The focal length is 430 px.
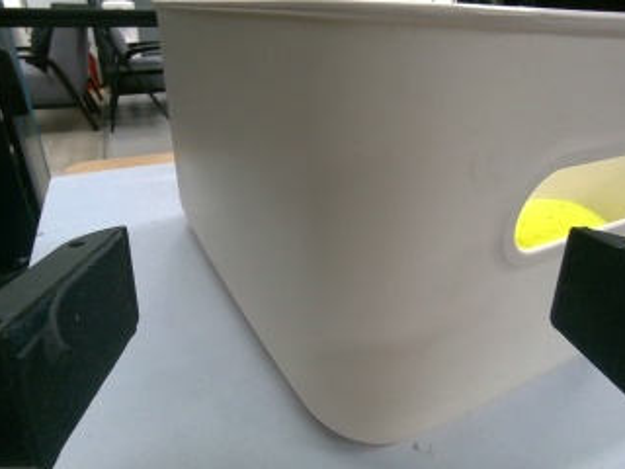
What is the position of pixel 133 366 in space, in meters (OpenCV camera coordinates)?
(-0.088, 0.065, 0.205)

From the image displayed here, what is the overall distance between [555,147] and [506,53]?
4.0cm

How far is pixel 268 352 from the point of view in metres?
0.22

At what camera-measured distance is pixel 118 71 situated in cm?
285.2

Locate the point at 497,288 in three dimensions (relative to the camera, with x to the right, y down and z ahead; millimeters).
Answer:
(63, 18, 146)

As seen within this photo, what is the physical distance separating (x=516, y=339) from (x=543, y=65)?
0.11 meters

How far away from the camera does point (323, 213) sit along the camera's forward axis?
121 mm

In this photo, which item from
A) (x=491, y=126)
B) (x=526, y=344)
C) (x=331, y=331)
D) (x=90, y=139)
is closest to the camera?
(x=491, y=126)

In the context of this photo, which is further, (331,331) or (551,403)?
(551,403)

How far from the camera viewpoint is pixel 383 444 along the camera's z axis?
0.17m

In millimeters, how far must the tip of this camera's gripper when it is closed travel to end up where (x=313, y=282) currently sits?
29

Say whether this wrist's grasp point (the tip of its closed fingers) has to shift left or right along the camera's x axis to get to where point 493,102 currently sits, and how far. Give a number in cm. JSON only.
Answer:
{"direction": "right", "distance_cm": 3.7}

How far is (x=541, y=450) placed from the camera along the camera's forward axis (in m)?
0.18

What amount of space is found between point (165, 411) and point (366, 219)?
133 mm

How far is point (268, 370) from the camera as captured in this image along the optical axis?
0.21m

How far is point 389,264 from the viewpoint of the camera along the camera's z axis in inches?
4.72

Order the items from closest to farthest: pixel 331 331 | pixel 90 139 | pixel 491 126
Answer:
pixel 491 126 < pixel 331 331 < pixel 90 139

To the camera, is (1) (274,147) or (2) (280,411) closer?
(1) (274,147)

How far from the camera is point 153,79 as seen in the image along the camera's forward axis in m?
2.90

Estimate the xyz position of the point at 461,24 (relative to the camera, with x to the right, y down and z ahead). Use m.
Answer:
(0.032, -0.045, 0.091)

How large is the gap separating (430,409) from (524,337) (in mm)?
49

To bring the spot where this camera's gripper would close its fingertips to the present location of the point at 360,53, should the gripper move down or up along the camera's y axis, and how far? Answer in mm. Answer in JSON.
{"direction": "up", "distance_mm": 43}

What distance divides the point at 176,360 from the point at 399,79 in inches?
6.85

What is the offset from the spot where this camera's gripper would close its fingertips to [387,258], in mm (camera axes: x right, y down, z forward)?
(15, 5, 7)

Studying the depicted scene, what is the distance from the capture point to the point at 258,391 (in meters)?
0.20
